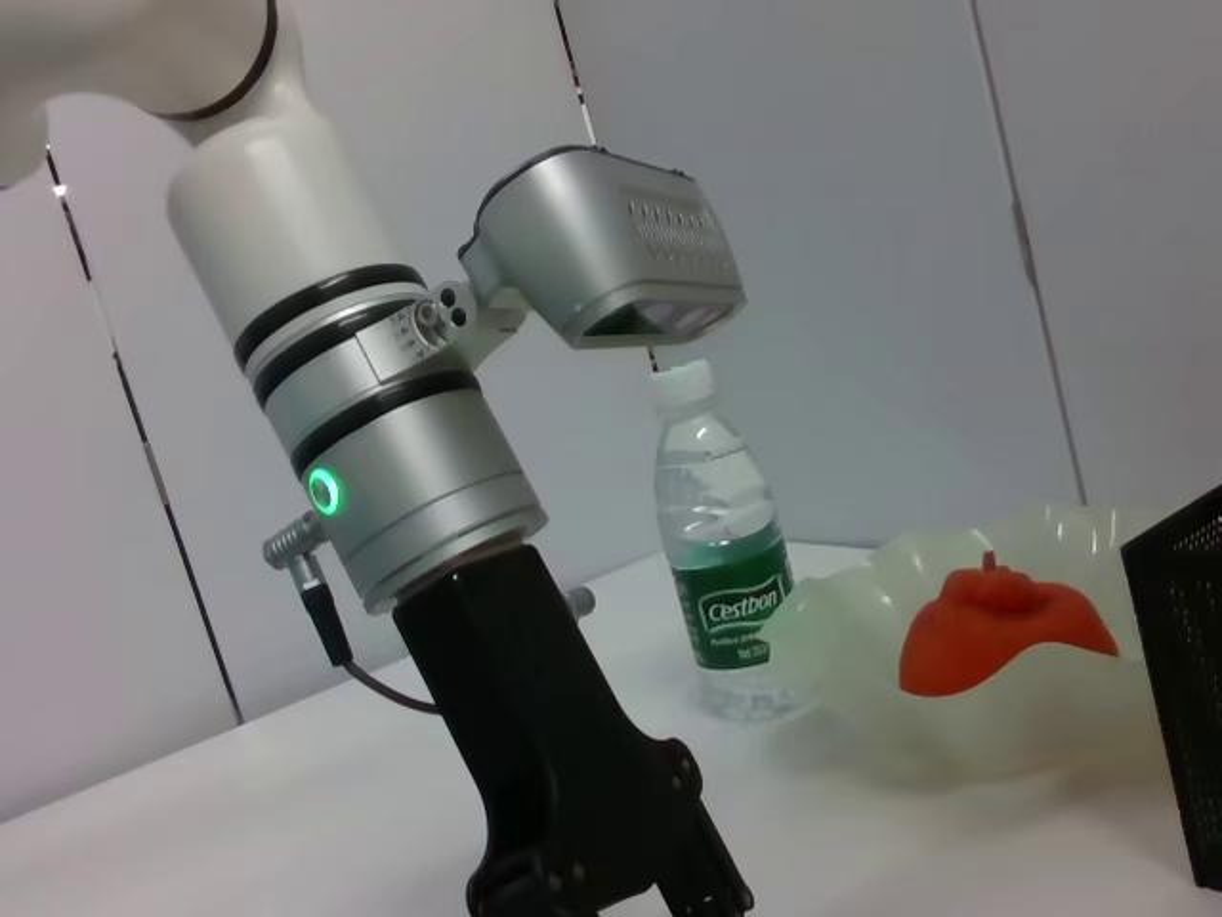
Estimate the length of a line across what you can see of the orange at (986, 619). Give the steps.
True span: about 7.5 cm
Edge pixels: (903, 640), (1083, 596)
Span in pixels = sqrt((1083 - 903)^2 + (640 - 596)^2) = 185 px
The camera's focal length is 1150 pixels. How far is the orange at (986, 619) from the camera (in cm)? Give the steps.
Depth = focal length * true span / span in pixels = 1150 * 7.5 / 185 = 46.6 cm
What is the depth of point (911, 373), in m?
0.742
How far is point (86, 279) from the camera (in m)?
0.803
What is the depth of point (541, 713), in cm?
30.5
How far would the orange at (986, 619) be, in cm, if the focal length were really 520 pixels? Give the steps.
Depth = focal length * true span / span in pixels = 520 * 7.5 / 185 = 21.1 cm
